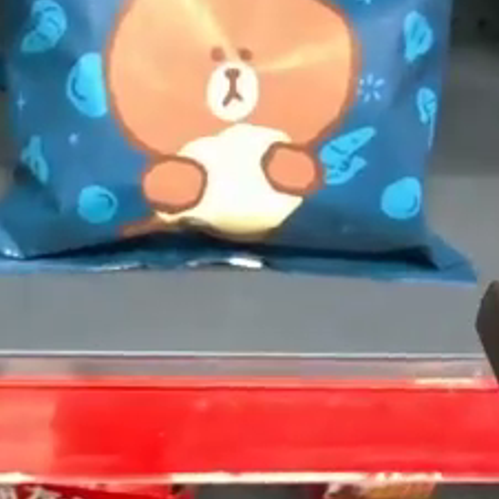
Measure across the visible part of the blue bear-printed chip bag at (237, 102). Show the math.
Real size ≈ 16.1 cm
Opposite edges: (9, 102), (438, 102)
Apparent size = 438 − 9 = 429 px
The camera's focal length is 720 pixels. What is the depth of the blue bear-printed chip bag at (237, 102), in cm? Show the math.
Distance = focal length × real size ÷ apparent size = 720 × 16.1 ÷ 429 = 27.0 cm
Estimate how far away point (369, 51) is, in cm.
25.4
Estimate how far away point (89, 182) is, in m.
0.26
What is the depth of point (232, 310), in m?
0.28
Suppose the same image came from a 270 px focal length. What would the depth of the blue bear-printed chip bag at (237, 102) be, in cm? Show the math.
Distance = focal length × real size ÷ apparent size = 270 × 16.1 ÷ 429 = 10.1 cm
